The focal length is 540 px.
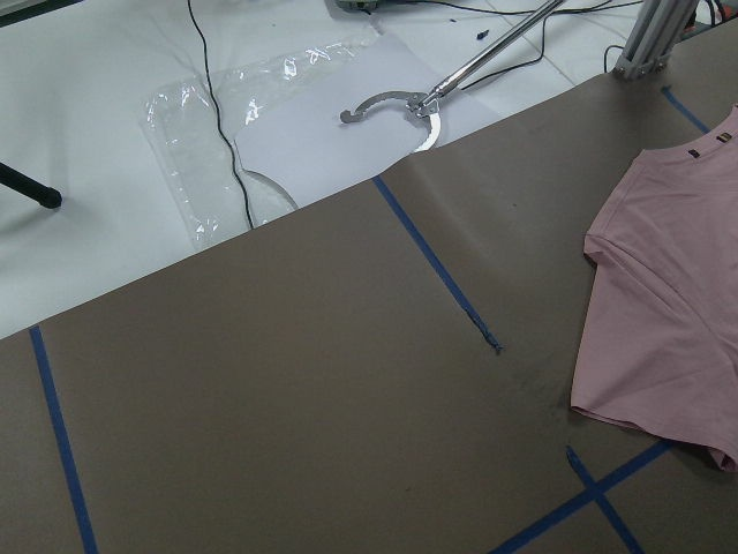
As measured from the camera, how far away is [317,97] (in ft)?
2.777

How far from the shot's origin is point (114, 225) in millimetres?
742

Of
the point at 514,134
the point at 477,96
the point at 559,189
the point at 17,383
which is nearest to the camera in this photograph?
the point at 17,383

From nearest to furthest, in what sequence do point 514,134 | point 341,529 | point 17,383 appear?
point 341,529
point 17,383
point 514,134

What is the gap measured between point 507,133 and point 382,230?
213 millimetres

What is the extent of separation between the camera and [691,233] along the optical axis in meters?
0.594

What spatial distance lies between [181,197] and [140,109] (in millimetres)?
198

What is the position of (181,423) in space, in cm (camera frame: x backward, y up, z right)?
(-50.3, -13.4, -17.6)

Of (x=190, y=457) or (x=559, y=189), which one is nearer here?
(x=190, y=457)

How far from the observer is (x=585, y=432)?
49.5cm

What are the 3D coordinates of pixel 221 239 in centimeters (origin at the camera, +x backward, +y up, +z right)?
(-72.5, 5.5, -20.0)

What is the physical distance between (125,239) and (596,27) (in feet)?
2.771

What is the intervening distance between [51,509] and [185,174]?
472 millimetres

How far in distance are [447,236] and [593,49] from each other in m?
0.541

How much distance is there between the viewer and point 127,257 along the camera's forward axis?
717 millimetres

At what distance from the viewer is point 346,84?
2.815 ft

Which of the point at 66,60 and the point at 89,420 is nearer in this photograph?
the point at 89,420

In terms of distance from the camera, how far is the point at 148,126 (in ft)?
2.711

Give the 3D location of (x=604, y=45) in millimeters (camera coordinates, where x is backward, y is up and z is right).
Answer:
(-905, 397, 397)

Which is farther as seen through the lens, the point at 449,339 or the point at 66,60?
the point at 66,60

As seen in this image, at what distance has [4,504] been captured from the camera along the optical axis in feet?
1.541

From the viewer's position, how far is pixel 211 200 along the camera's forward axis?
757mm

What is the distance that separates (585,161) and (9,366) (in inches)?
26.29
